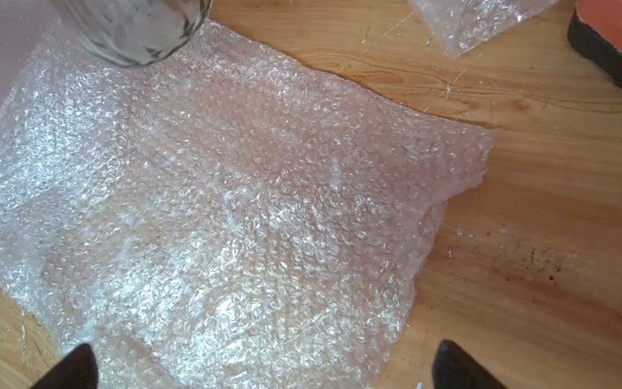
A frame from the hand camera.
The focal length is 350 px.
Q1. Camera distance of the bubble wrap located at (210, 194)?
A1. Estimated at 29 centimetres.

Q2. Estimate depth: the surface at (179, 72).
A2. It's about 33 centimetres away.

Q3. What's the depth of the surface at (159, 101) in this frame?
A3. Approximately 33 centimetres.

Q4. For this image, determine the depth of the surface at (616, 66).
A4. About 24 centimetres.

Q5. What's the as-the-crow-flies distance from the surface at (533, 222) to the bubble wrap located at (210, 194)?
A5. roughly 23 centimetres

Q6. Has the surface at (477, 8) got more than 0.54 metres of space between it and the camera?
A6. no

